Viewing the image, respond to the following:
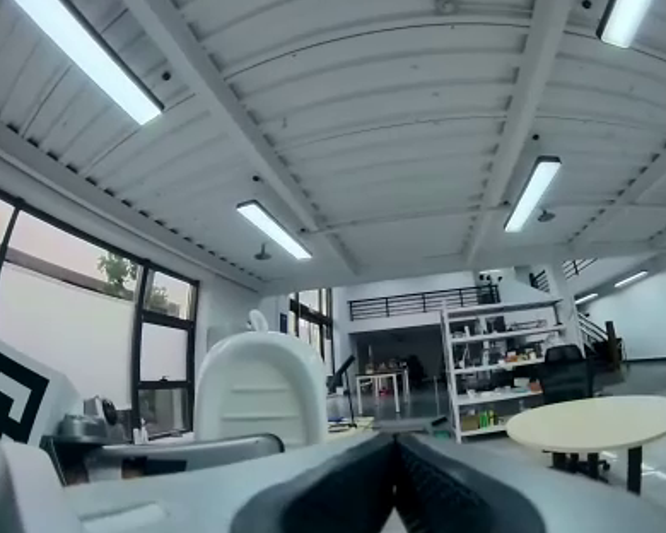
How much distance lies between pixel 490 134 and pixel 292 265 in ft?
11.128

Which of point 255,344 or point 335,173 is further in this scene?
point 335,173

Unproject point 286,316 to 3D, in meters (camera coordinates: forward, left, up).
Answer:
(5.626, 1.040, -1.072)

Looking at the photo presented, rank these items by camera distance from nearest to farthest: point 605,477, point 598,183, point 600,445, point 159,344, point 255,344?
point 255,344 < point 600,445 < point 605,477 < point 598,183 < point 159,344

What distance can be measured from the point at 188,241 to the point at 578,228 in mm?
5618

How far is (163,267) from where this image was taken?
11.154 feet

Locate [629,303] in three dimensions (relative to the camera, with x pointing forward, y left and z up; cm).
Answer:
(333.8, -651.8, -56.7)

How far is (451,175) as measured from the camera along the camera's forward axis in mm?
2267

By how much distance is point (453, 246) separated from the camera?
368.7cm

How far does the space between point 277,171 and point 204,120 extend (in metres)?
0.673

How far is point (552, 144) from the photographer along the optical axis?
1.680 metres

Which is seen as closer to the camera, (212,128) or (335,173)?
(212,128)

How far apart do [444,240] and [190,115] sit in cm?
325.9

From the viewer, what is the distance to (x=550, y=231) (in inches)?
119.40

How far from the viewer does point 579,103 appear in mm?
1248

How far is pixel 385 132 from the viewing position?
1.901 meters

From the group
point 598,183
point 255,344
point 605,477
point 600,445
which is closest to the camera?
point 255,344

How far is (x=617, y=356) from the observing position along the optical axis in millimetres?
3278

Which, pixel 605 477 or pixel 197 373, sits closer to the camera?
pixel 605 477

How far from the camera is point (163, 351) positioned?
10.693 feet

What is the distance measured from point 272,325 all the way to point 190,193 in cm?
324.3

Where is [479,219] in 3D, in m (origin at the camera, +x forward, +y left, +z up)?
(2.796, -1.731, 0.623)

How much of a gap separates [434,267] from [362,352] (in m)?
2.738
